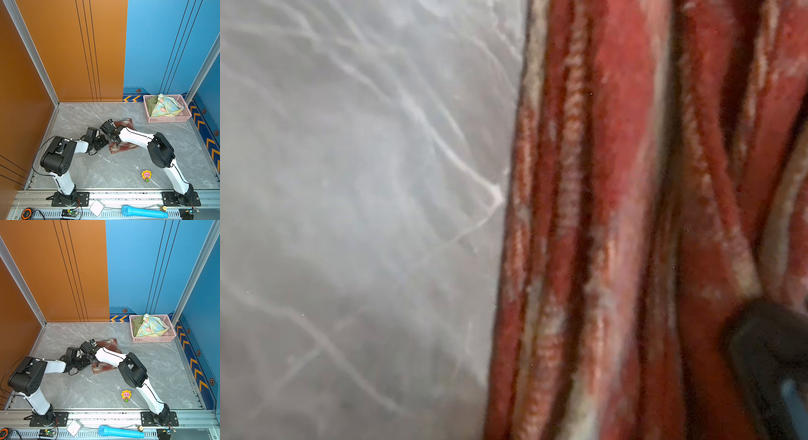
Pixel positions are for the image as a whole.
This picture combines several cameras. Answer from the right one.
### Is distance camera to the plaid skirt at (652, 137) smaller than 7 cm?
no

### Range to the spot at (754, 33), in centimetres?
9.7

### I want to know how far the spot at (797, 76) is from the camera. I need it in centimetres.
9.7

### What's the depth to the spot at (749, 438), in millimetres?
114

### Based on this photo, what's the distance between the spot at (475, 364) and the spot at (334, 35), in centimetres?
5.9

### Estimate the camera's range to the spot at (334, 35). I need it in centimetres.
6.3

